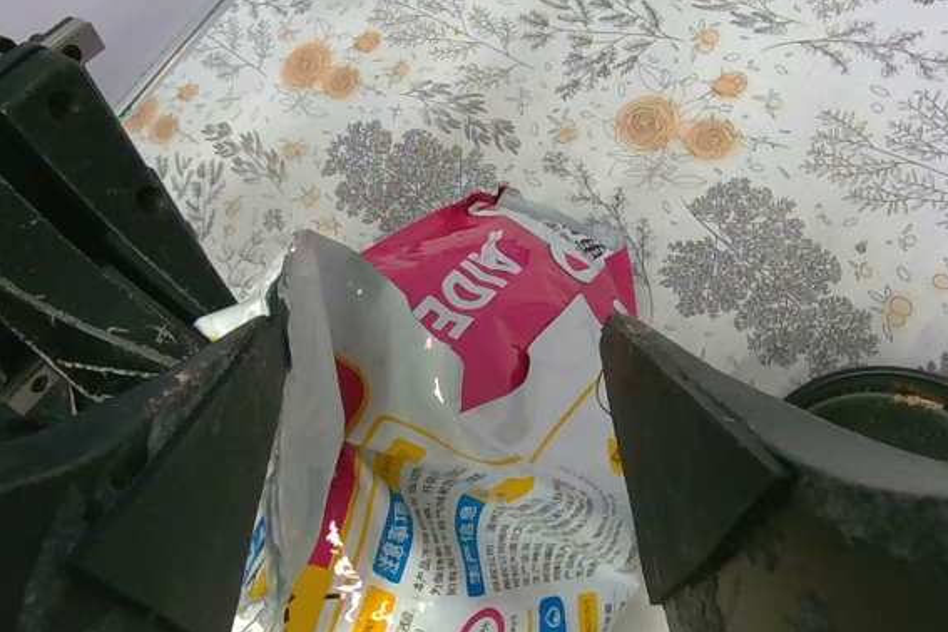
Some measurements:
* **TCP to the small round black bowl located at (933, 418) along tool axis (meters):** 0.071
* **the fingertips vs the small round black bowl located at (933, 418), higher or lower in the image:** higher
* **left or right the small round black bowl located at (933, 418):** right
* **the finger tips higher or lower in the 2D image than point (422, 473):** higher
